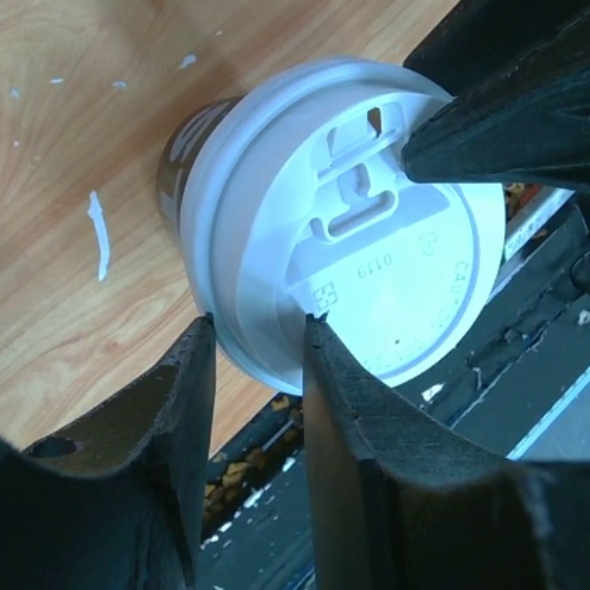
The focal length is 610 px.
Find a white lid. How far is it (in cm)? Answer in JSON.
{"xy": [313, 236], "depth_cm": 14.3}
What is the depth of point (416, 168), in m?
0.138
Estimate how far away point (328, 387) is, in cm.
9.9
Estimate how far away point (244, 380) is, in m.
0.268
